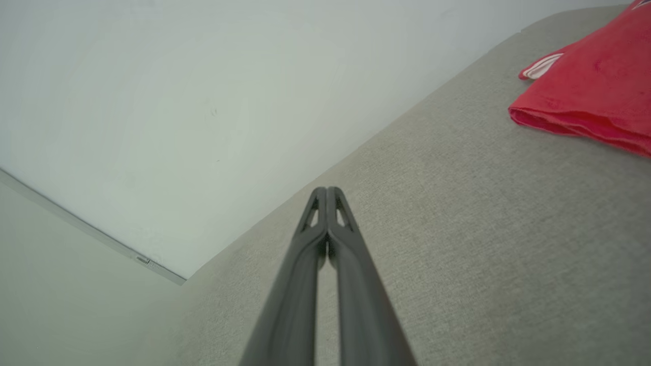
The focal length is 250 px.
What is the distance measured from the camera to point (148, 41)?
55.3 cm

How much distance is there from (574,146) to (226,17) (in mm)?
619

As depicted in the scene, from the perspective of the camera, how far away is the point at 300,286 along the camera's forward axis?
66 mm

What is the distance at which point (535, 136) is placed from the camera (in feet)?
0.734

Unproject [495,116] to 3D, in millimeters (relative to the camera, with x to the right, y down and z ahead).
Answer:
(194, -73, 278)

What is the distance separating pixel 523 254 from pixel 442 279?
0.058 metres

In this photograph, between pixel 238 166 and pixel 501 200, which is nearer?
pixel 501 200

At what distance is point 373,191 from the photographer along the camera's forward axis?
33.4 centimetres

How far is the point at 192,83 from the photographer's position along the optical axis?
596 millimetres

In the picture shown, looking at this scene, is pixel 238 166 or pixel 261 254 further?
pixel 238 166

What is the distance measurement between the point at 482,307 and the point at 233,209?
73.6cm

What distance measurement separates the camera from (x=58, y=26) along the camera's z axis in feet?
1.764

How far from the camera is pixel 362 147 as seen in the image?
1.581 ft

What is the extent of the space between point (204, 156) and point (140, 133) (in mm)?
177

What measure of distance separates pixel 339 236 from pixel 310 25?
0.570 metres

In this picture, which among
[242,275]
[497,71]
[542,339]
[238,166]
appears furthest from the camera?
[238,166]

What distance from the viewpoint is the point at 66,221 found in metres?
0.815

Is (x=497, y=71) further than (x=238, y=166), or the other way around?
(x=238, y=166)

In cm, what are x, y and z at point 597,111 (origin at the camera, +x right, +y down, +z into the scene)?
(19.7, -5.0, 16.9)

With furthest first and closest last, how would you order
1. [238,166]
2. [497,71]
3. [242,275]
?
1. [238,166]
2. [242,275]
3. [497,71]

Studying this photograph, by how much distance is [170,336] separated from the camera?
464mm

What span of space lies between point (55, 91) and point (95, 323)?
0.706 meters

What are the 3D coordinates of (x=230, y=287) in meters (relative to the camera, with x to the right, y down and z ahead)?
(-0.164, 0.186, 0.432)
